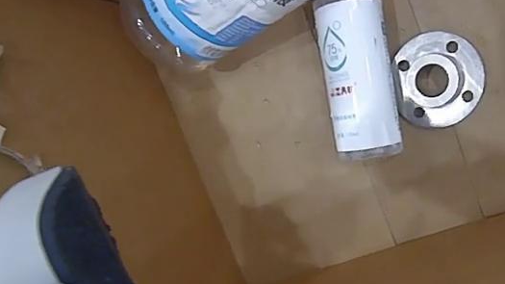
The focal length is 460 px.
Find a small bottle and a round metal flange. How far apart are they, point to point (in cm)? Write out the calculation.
Small bottle: at (352, 40), depth ≈ 24.6 cm
Round metal flange: at (438, 68), depth ≈ 27.0 cm
Offset in the image plane ≈ 5.3 cm
Depth offset = 27.0 − 24.6 = 2.4 cm
Straight-line distance = √(offset in the image plane² + depth offset²) = √(5.3² + 2.4²) = 5.8 cm
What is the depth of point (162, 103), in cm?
32.1
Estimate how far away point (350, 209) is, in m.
0.31
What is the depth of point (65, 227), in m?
0.09
